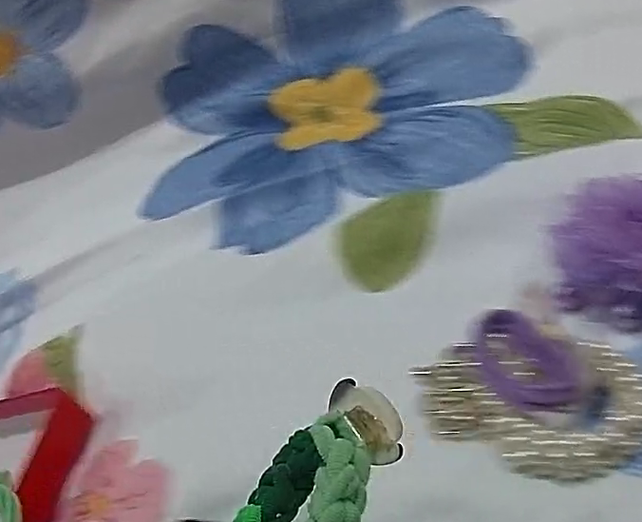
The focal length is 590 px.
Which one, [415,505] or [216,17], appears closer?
[415,505]

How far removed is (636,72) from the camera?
32.1 cm

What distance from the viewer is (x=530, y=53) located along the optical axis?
36.6 centimetres

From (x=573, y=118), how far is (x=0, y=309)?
0.442 m

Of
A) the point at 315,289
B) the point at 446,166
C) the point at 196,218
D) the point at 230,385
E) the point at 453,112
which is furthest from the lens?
the point at 196,218

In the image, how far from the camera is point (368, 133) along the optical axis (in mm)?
376

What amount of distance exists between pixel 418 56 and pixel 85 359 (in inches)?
11.84

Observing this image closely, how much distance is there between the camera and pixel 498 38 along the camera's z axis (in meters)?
0.380

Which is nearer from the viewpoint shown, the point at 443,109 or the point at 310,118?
the point at 443,109

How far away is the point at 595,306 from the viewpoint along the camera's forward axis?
21.3cm

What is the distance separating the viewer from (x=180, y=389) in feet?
0.908

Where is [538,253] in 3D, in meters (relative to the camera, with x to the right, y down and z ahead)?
(0.096, -0.006, 0.249)

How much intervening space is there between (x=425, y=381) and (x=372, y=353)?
0.102 feet

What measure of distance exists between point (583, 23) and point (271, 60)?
0.766 ft

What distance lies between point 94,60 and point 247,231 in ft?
0.757

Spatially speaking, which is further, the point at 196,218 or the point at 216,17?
the point at 216,17

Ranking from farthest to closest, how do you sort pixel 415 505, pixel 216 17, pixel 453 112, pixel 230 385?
pixel 216 17
pixel 453 112
pixel 230 385
pixel 415 505

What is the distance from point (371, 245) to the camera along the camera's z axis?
286 mm

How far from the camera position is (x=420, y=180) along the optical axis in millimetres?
324

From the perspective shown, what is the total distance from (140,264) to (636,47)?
0.360 meters

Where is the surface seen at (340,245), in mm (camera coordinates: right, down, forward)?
(10, -8, 294)

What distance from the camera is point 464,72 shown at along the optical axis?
378mm

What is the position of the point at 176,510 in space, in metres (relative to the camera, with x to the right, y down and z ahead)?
(-0.062, 0.103, 0.225)
